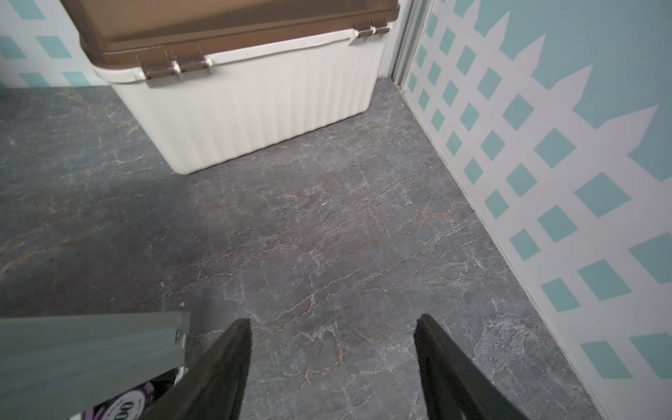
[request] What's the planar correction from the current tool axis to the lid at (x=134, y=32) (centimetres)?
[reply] left by 16.2 cm, up by 11.9 cm
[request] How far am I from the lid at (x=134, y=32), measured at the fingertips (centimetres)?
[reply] 25.9 cm
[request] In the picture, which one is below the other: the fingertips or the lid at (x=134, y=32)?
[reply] the fingertips
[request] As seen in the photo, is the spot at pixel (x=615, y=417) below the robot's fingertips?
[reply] yes
